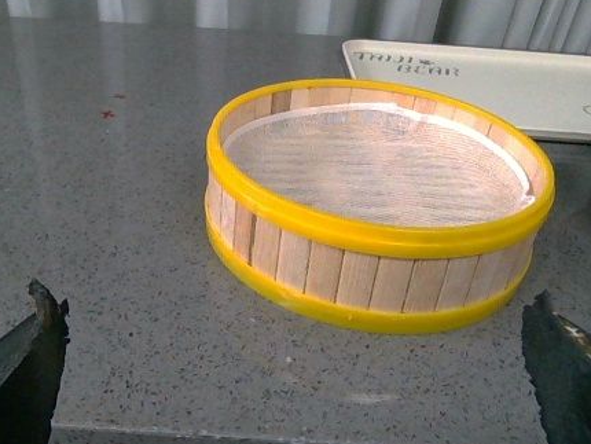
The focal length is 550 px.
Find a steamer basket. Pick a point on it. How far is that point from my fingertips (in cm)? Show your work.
Where the fingertips would meet: pixel (287, 324), depth ≈ 10.2 cm
Steamer basket: pixel (342, 270), depth ≈ 28.5 cm
Ahead = object depth - fingertip depth = 28.5 - 10.2 = 18.3 cm
Right of the fingertips ≈ 4.5 cm
Down from the fingertips ≈ 1.0 cm
Straight-line distance = sqrt(ahead^2 + right^2 + down^2) = sqrt(18.3^2 + 4.5^2 + 1.0^2) = 18.9 cm
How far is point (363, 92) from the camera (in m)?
0.454
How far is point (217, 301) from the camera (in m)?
0.316
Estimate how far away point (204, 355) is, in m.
0.282
